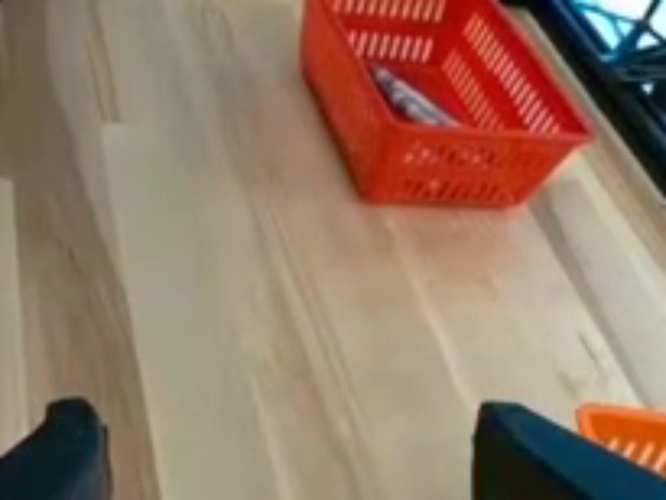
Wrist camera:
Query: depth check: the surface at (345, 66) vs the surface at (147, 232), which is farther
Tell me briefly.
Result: That would be the surface at (345, 66).
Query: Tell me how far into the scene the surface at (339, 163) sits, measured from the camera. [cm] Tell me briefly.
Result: Close to 54.4 centimeters.
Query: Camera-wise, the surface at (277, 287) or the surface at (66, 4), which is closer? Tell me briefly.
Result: The surface at (277, 287) is nearer the lens.
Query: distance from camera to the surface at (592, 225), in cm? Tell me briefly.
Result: Roughly 57.3 centimeters.
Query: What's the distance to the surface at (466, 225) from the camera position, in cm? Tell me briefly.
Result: Roughly 53.8 centimeters from the viewpoint.
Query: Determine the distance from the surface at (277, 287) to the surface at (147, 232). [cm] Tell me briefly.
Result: My estimate is 6.2 centimeters.
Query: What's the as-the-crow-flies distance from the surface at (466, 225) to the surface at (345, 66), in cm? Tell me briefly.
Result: It's about 10.0 centimeters.
